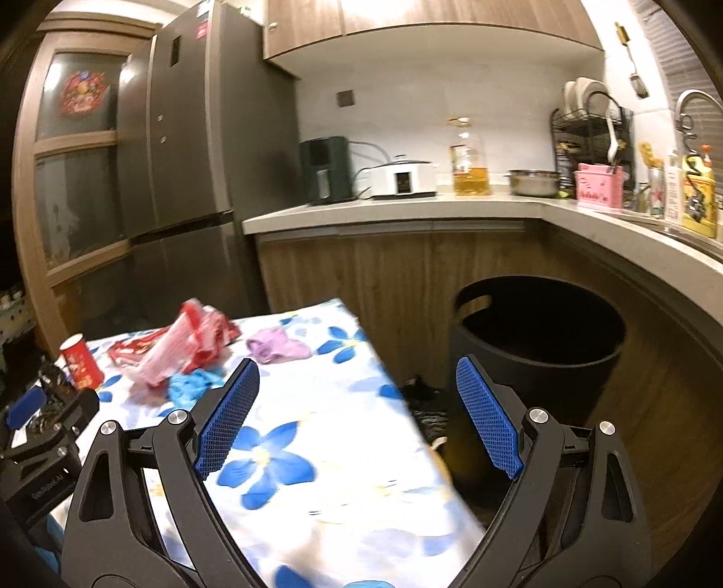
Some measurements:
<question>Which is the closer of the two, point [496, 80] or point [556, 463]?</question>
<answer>Point [556, 463]</answer>
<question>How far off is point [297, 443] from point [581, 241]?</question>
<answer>About 664 millimeters</answer>
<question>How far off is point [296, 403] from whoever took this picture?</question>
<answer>About 284 millimeters</answer>
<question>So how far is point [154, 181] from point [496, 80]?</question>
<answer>About 1621 millimeters</answer>
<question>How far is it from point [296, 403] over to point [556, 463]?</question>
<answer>About 278 millimeters</answer>
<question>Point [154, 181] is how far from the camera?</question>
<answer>About 806 millimeters</answer>
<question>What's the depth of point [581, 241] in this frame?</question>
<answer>About 466 millimeters</answer>
